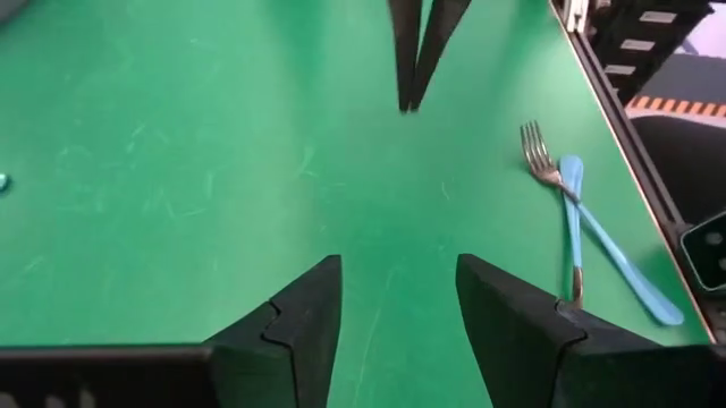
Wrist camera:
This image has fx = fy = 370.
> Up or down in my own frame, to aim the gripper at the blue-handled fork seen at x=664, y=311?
Move the gripper down.
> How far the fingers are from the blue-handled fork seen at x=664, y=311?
It's 22.4cm.
